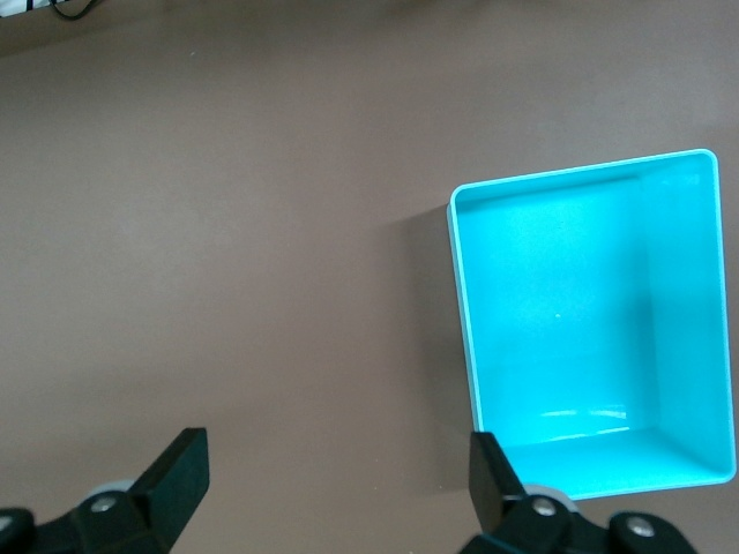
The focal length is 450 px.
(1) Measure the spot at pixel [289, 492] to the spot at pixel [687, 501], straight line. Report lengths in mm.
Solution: 483 mm.
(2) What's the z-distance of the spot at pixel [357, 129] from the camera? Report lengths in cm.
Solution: 50.3 cm.
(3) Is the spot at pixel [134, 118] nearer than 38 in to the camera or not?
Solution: Yes.
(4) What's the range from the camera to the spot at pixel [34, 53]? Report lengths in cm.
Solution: 50.4 cm.
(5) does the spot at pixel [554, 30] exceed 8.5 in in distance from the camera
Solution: Yes.
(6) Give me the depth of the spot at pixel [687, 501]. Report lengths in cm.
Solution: 53.4 cm.
